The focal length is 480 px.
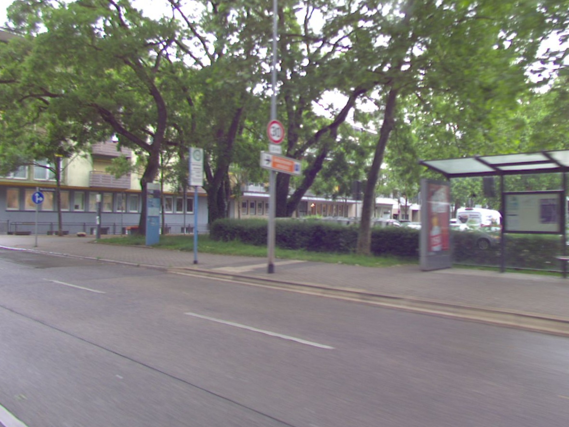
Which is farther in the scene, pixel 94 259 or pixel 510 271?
pixel 94 259

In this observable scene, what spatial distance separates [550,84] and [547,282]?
4.12m

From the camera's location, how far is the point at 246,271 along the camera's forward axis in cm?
1296

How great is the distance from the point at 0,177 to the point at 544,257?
3193 cm

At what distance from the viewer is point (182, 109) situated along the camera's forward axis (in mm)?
33705

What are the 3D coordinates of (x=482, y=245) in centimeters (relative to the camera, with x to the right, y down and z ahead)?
(599, 94, 1414)

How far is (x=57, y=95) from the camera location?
80.6 feet

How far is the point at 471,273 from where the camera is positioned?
11775mm

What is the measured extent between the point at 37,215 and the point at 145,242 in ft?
78.6

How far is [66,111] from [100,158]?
66.3ft

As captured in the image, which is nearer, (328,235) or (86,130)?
(328,235)

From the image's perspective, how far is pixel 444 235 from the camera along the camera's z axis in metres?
12.7

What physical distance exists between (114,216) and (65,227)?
9.87 metres

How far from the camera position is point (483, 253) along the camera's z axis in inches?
564

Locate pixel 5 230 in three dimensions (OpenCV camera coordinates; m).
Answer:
(-18.73, 1.13, 34.38)

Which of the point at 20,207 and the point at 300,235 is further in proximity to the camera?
the point at 20,207

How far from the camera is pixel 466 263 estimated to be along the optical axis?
14.2 m

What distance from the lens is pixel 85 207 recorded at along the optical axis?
44936 millimetres

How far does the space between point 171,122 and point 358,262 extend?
18592mm

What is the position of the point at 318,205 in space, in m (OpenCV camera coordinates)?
(5.06, -1.07, 69.12)

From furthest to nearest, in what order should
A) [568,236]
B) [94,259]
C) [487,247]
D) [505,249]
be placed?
[94,259]
[487,247]
[505,249]
[568,236]

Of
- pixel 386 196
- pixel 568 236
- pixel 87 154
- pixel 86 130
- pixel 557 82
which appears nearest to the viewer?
pixel 557 82

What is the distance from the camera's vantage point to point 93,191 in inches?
1754
